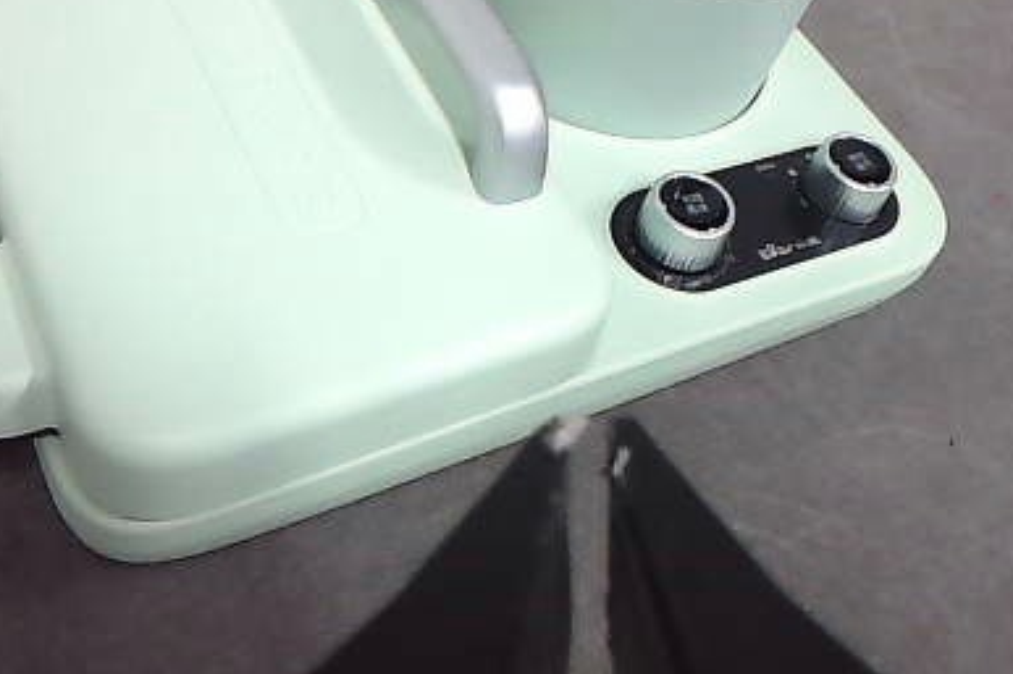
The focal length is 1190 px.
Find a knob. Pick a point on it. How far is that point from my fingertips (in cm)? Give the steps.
Where the fingertips would meet: at (598, 460), depth ≈ 12.3 cm
Knob: at (688, 205), depth ≈ 43.0 cm
Ahead = object depth - fingertip depth = 43.0 - 12.3 = 30.7 cm
Right of the fingertips ≈ 3.5 cm
Down from the fingertips ≈ -1.8 cm
Distance = sqrt(ahead^2 + right^2 + down^2) = sqrt(30.7^2 + 3.5^2 + (-1.8)^2) = 31.0 cm
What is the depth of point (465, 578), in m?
0.09
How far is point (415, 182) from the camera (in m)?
0.38
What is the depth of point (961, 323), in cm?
53.5
